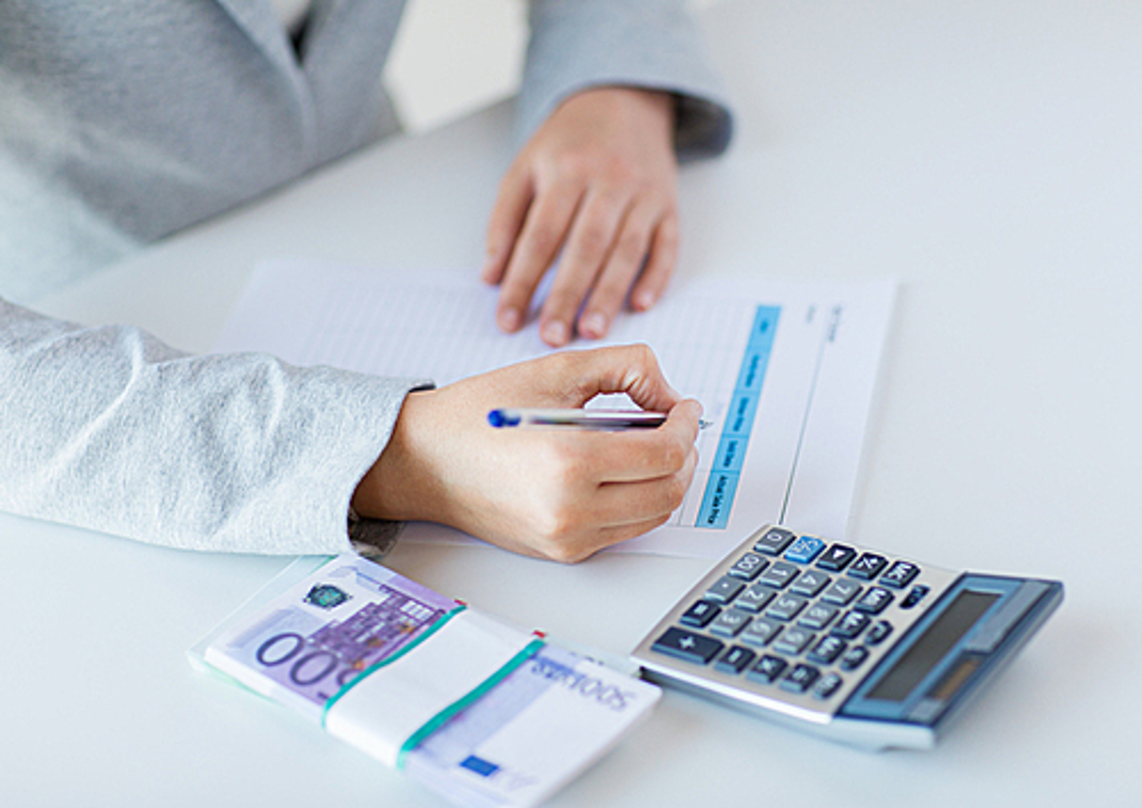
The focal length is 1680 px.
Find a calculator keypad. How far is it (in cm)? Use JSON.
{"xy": [795, 617], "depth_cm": 63.9}
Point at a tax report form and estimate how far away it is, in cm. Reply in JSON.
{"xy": [700, 348], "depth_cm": 84.7}
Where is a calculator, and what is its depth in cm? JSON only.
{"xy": [843, 635], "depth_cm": 62.6}
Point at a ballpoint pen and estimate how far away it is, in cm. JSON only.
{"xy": [581, 418], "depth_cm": 67.3}
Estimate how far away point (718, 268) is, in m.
0.922
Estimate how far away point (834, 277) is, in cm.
89.0
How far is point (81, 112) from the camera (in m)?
0.978
